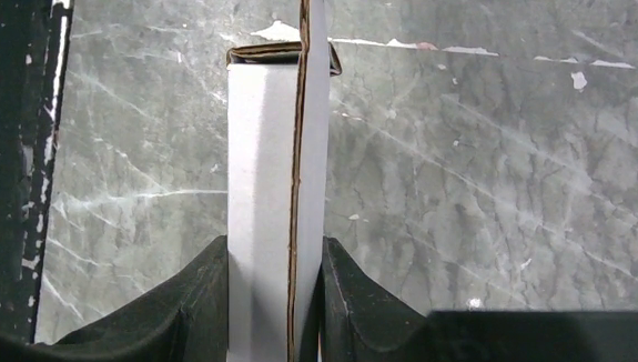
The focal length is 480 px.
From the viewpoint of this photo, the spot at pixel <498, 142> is 227 millimeters away.
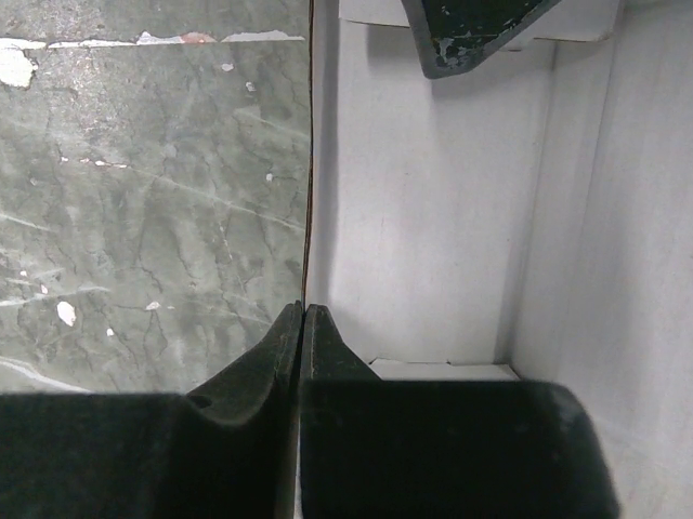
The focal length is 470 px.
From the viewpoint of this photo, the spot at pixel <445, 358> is 171 millimeters away.
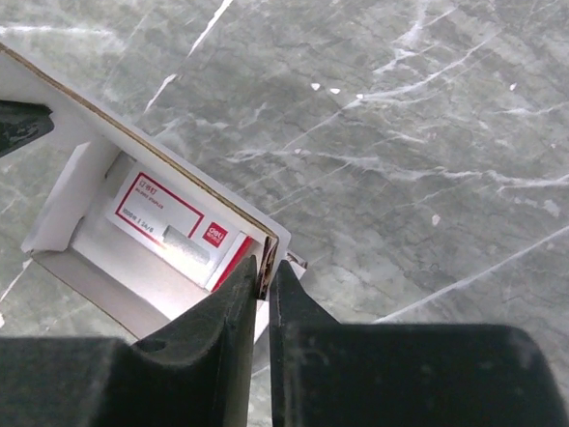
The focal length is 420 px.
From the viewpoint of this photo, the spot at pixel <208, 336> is 79 millimeters away.
